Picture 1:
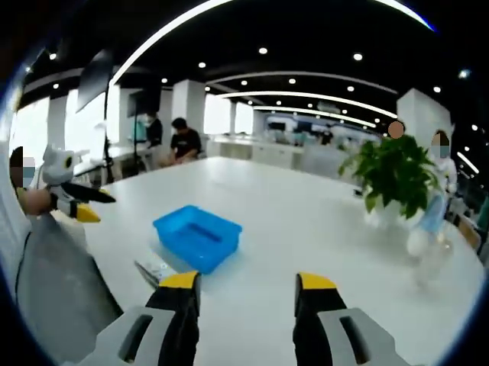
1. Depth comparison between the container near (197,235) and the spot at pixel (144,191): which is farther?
spot at pixel (144,191)
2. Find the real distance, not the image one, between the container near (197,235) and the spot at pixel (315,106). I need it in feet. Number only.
18.3
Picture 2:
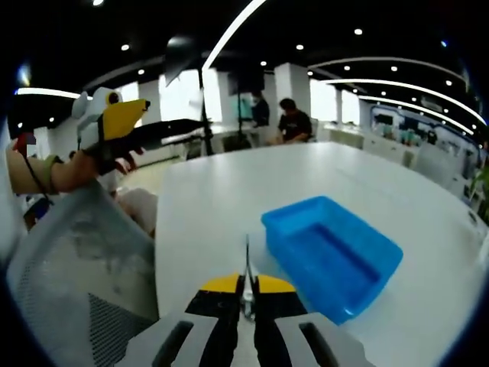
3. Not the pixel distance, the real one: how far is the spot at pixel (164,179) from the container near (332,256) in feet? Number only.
1.8
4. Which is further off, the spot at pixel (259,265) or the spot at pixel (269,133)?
spot at pixel (269,133)
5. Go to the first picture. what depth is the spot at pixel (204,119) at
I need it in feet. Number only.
13.1
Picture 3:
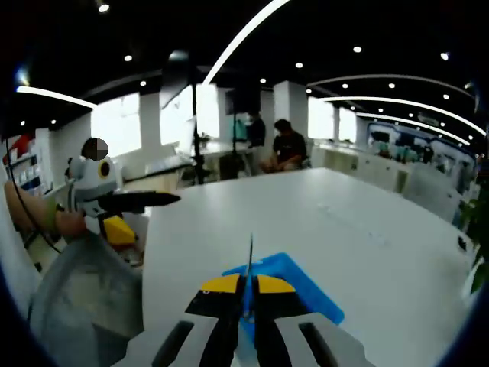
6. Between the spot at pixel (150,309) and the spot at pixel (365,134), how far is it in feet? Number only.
23.1
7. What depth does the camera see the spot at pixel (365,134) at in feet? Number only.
15.5
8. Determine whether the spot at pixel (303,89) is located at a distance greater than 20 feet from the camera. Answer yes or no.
No.
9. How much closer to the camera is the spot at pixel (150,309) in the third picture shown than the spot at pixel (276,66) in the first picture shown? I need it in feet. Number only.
7.8
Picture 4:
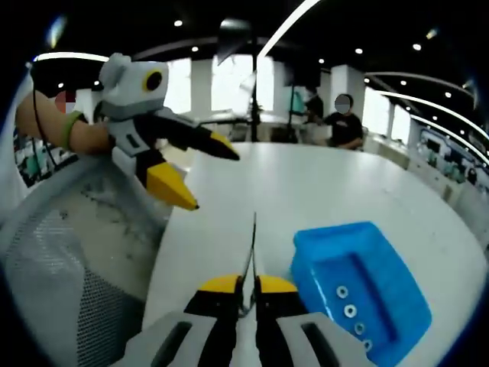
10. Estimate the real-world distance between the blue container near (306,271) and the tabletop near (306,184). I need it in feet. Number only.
0.9
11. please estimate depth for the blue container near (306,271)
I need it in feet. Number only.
0.4
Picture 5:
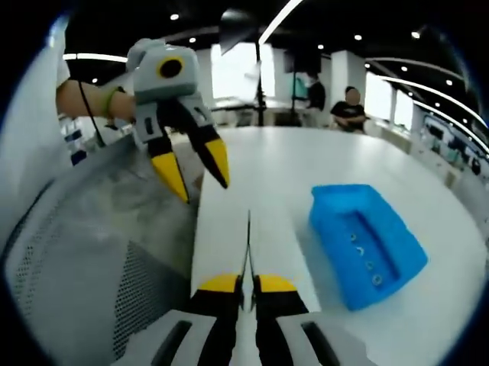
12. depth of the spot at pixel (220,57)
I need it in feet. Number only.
9.4
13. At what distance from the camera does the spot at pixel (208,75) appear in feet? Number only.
10.3
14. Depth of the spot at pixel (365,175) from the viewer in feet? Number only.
1.2
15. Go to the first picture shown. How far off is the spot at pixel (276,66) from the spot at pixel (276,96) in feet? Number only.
7.7
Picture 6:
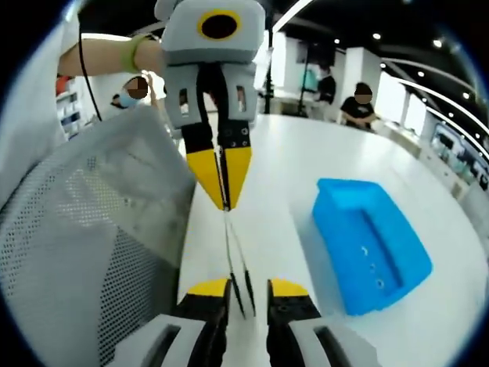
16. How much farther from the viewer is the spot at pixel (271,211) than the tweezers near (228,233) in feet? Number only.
0.1
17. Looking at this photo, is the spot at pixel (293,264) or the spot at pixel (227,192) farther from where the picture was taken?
spot at pixel (293,264)
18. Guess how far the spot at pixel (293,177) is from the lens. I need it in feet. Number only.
1.0
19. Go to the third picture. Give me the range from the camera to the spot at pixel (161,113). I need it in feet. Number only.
10.8
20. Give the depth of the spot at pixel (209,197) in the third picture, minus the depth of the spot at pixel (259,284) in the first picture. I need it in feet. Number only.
1.4
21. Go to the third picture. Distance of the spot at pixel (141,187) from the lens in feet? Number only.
10.1
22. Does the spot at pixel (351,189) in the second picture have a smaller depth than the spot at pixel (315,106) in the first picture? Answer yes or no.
Yes.
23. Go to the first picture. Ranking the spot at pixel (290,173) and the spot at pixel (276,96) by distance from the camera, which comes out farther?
spot at pixel (276,96)
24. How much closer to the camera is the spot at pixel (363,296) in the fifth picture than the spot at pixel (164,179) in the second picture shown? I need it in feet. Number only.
1.4
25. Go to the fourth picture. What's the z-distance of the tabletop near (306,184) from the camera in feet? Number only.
1.2
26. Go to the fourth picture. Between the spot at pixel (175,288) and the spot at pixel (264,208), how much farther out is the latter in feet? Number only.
0.5
